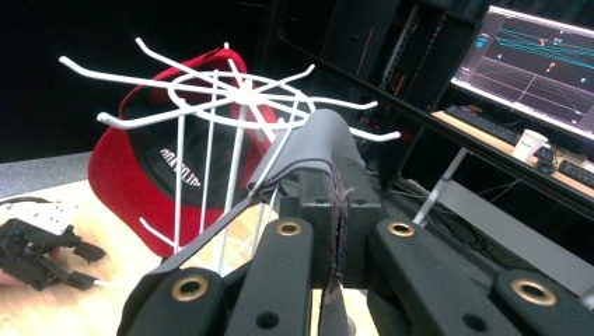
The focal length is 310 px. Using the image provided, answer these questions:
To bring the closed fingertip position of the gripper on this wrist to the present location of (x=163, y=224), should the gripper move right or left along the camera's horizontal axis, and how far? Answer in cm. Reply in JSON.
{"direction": "left", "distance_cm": 18.3}

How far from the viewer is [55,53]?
3.847 ft

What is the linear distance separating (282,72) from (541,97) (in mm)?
1246

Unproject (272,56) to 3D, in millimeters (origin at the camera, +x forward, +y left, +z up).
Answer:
(1680, 133, 613)

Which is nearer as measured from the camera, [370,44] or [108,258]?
[108,258]

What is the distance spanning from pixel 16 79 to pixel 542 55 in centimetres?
202.9

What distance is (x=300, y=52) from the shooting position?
1471 millimetres

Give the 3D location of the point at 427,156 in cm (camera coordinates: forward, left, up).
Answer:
(206.3, -89.2, 7.8)

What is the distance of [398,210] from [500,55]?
3.233ft

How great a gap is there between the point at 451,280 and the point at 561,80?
153.7cm

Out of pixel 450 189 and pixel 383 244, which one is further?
pixel 450 189

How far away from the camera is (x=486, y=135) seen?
1199 millimetres

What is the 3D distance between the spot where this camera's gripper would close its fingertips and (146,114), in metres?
0.324

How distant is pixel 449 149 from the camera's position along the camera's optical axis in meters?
1.950

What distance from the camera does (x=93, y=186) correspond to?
0.390 metres

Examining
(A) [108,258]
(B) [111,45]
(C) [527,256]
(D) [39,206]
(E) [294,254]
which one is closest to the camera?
(E) [294,254]

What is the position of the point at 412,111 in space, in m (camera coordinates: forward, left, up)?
(1.068, -0.407, 0.198)

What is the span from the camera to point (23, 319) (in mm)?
410

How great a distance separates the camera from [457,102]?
5.129 ft

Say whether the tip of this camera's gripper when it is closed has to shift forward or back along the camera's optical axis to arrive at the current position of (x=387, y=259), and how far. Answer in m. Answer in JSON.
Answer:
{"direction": "back", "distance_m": 0.048}

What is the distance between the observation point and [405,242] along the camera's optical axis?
0.066 meters

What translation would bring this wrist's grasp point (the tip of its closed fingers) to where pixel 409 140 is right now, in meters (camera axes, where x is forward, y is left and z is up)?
(1.486, -0.586, 0.148)

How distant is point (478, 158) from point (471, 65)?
586mm

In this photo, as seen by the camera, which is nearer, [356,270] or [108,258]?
[356,270]

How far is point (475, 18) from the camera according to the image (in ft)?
5.365

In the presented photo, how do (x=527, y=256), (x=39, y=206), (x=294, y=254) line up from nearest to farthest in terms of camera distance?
(x=294, y=254) → (x=39, y=206) → (x=527, y=256)

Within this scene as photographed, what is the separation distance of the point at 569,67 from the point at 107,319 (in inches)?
63.20
